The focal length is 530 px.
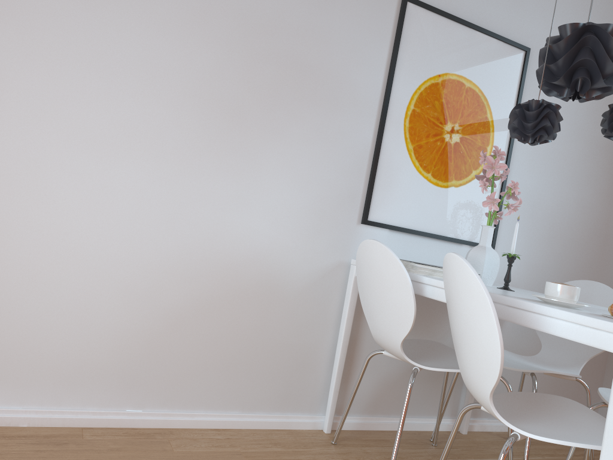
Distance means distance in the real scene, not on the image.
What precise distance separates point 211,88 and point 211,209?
47 cm

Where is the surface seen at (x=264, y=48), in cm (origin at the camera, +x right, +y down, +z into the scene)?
(-10, -71, 215)

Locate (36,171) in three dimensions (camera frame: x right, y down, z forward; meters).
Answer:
(-0.88, -0.18, 1.84)

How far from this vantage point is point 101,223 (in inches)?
76.5

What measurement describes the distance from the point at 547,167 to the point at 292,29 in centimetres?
160

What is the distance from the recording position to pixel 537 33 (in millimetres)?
2751

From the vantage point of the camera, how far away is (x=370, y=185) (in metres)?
2.38

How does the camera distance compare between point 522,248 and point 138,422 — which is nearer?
point 138,422

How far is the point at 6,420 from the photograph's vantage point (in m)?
1.84

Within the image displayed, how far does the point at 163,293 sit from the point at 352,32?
1370 millimetres

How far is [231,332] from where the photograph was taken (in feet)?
7.14

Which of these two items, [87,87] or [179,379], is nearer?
[87,87]

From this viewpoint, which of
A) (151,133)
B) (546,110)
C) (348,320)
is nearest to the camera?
(546,110)

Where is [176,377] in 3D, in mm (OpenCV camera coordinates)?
(-449, 606, 2095)

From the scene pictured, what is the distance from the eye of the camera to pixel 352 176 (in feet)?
7.75

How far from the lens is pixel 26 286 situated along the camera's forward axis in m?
1.86

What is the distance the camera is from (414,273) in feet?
6.56

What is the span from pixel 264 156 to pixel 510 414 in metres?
1.29

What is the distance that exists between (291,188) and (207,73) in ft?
1.88

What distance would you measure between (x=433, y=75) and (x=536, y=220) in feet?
3.26

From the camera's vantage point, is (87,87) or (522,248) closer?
(87,87)

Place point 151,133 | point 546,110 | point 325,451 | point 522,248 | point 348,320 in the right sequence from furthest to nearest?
point 522,248 > point 348,320 > point 325,451 > point 151,133 > point 546,110

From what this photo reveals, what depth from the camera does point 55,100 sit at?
1.85 meters
